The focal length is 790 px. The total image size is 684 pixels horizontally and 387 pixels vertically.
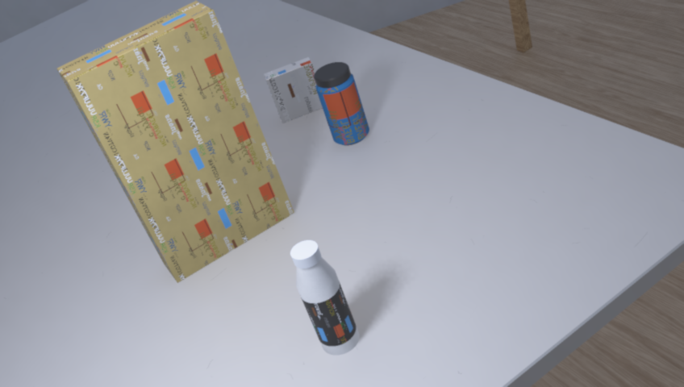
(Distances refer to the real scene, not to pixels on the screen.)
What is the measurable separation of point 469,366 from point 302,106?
648 millimetres

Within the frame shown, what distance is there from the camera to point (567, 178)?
1022 mm

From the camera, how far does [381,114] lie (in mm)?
1285

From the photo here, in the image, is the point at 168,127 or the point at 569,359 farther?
the point at 569,359

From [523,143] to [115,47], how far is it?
0.56 m

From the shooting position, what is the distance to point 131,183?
38.68 inches

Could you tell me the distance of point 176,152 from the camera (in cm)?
99.7

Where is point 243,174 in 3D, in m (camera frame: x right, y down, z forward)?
(-0.133, -0.026, 1.060)

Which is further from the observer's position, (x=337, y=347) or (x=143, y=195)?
(x=143, y=195)

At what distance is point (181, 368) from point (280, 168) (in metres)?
0.40

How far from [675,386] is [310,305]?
3.956 feet

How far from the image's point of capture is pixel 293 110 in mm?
1343

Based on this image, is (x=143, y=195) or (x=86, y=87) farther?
(x=143, y=195)

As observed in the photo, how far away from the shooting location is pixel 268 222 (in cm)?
111.2

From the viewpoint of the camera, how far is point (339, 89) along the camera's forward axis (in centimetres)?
117.1

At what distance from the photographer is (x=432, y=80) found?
132.6 cm

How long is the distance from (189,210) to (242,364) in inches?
9.08

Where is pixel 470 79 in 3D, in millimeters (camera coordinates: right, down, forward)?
(212, -188, 1294)

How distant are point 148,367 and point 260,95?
0.64 m

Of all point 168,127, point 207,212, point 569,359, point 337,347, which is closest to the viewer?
point 337,347

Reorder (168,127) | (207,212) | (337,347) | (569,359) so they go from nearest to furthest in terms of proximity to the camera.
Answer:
(337,347) → (168,127) → (207,212) → (569,359)

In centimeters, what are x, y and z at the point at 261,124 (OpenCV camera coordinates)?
(-14.0, -12.0, 136.9)

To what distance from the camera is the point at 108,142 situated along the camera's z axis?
946 millimetres
